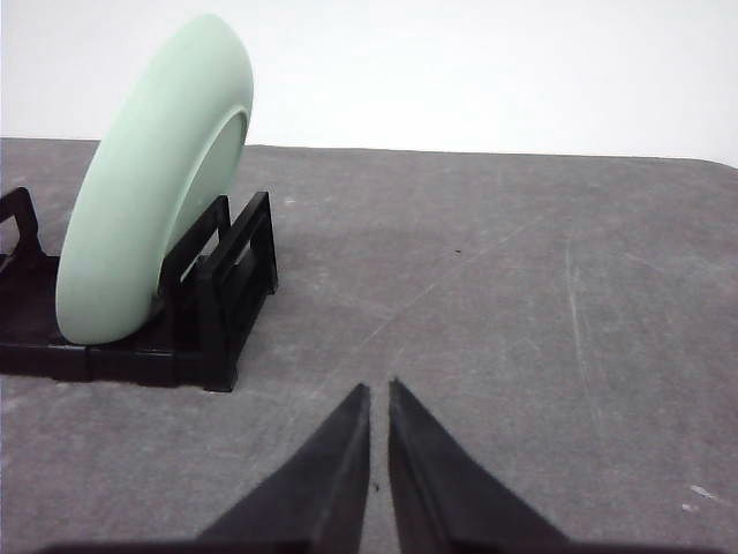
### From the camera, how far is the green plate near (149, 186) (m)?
0.225 m.

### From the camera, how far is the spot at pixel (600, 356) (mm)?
336 mm.

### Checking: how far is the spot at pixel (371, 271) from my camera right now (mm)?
423 mm.

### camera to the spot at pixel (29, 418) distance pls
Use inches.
11.1 in.

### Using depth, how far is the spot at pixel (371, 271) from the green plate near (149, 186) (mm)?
222 mm.

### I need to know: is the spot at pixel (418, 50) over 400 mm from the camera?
Yes.

